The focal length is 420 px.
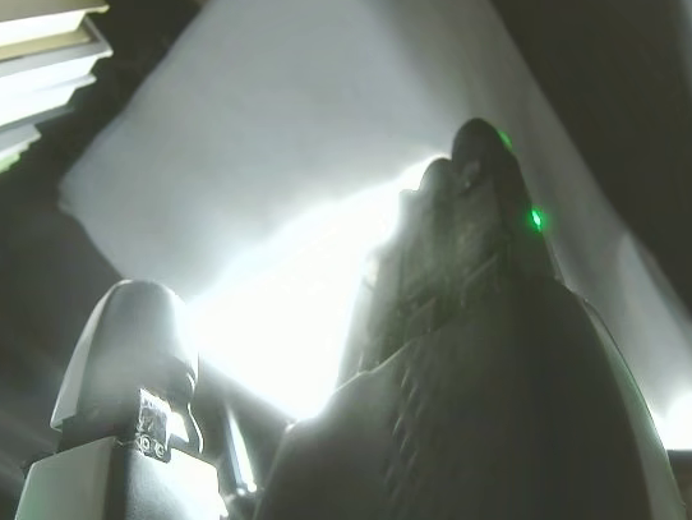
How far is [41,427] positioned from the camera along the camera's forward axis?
658 mm

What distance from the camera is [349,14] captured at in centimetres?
30.0

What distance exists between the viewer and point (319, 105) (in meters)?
0.342

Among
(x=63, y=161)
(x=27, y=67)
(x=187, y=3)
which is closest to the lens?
(x=27, y=67)

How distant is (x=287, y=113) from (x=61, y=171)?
12.72 inches

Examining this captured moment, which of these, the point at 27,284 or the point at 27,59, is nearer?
the point at 27,59

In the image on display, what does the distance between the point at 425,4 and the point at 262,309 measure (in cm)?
34.0

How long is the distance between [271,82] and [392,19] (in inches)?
4.28

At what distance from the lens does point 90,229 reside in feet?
1.773

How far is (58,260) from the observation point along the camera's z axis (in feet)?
1.927

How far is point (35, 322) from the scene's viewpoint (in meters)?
0.626

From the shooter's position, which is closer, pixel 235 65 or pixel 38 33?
pixel 38 33

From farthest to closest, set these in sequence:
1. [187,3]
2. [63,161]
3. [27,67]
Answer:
[63,161]
[187,3]
[27,67]

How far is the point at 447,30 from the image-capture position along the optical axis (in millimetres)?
300

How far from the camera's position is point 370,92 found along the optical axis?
12.61 inches

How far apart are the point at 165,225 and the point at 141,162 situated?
0.227ft

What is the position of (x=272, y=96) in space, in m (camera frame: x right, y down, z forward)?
(-0.059, -0.132, 0.356)

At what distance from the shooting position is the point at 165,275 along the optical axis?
0.525m

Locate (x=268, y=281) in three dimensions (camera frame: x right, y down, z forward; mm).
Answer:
(-85, 24, 465)

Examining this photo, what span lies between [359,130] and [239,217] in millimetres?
163

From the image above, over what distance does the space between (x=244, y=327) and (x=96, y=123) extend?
268 millimetres

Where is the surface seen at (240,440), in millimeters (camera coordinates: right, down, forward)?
(-165, 282, 647)

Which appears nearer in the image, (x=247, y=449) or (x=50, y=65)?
(x=50, y=65)
